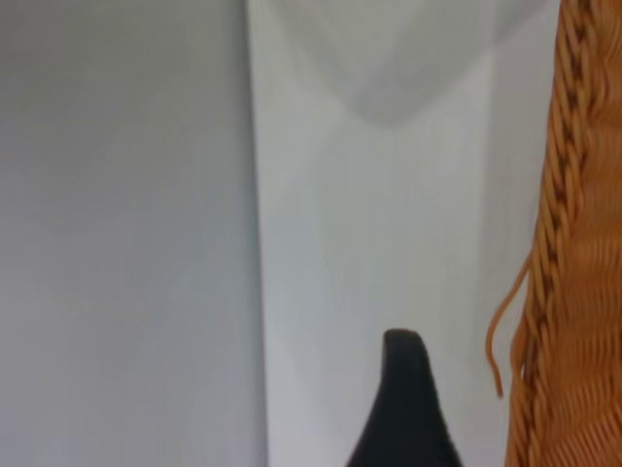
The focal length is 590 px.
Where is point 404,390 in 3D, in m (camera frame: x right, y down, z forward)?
(0.015, 0.025, 0.100)

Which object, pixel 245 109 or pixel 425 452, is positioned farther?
pixel 245 109

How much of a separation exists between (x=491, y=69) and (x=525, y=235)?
0.099 m

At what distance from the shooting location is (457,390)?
38.5 cm

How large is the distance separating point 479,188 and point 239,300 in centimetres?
23.6

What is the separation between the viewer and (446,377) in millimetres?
388

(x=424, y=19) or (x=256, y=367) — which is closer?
(x=424, y=19)

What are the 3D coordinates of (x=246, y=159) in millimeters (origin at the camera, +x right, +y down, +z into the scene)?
(-60, -68, 497)

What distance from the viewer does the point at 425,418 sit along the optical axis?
0.303 feet

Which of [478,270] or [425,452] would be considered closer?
[425,452]

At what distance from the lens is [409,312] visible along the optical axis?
15.76 inches

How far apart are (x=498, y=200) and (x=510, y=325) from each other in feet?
0.246

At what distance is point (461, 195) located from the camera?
0.369 meters

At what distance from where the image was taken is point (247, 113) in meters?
0.492

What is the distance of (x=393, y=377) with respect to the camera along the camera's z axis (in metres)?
0.105

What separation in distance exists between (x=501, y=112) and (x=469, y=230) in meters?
0.072

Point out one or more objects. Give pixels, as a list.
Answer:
- brown basket (574,291)

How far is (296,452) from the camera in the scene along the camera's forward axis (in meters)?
0.472
